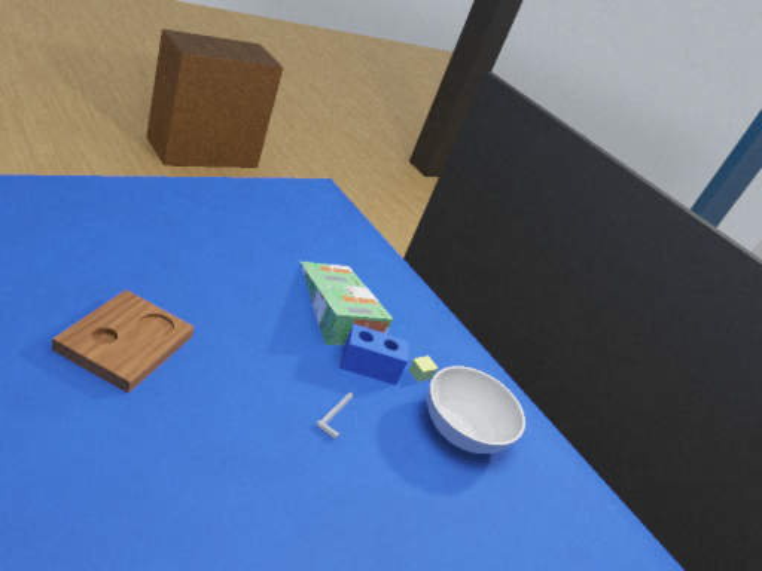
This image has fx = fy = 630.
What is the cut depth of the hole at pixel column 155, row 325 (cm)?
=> 0.6
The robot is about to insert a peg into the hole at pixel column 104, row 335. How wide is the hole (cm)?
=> 2.7
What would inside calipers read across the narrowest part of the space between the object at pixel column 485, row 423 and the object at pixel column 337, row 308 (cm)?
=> 9.5
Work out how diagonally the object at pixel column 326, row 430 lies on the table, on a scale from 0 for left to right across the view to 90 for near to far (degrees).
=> 60
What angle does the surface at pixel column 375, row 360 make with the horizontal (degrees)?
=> 89
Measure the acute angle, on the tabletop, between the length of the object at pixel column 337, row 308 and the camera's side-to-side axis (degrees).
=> 73
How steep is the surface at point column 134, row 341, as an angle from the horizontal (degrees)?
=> 1
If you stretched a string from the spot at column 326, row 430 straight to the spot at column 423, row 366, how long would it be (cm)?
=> 18.0
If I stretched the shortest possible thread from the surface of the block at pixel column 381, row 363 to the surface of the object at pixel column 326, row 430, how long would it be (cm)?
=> 4.3
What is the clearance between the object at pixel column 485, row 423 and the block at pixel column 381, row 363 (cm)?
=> 3.8
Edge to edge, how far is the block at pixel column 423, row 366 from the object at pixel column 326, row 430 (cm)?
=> 10.7
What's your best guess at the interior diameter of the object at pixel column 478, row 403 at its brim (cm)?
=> 12.0
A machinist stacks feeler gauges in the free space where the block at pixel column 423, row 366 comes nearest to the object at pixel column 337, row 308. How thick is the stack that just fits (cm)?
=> 5.0
